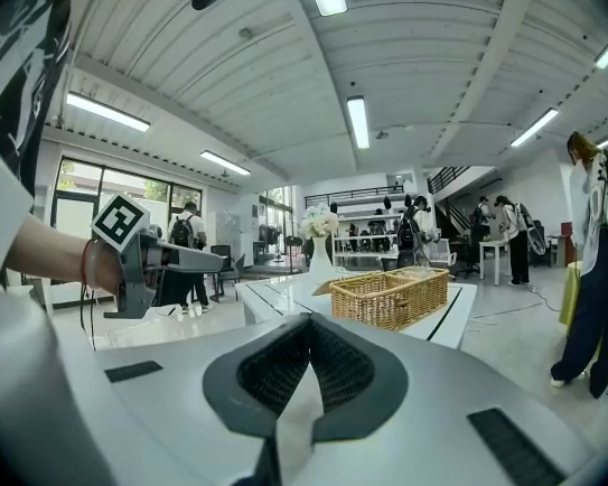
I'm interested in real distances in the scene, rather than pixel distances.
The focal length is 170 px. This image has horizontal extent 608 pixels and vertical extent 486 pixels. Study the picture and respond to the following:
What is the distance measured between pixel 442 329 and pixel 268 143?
3.585 m

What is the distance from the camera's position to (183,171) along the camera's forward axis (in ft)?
11.616

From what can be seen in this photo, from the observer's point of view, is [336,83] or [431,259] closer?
[336,83]

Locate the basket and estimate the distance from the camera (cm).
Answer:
(389,293), 28.7 cm

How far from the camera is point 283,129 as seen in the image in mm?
2553

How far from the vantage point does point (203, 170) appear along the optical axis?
388.7 centimetres

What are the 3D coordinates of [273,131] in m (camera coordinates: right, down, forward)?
(-0.549, -1.960, 2.597)

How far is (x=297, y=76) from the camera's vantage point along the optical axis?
58.37 inches

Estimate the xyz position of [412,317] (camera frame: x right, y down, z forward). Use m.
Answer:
(0.232, 0.165, 0.312)

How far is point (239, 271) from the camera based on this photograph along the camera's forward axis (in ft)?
9.880

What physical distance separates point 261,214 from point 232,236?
1.087m

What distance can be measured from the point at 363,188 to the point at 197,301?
16.725ft

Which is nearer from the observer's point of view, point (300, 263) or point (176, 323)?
point (176, 323)

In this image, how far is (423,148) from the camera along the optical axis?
115.95 inches

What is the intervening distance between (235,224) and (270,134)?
2873 mm

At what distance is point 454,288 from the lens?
45.3cm

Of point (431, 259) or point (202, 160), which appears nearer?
point (431, 259)

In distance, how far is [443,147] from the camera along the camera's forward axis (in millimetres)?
2512
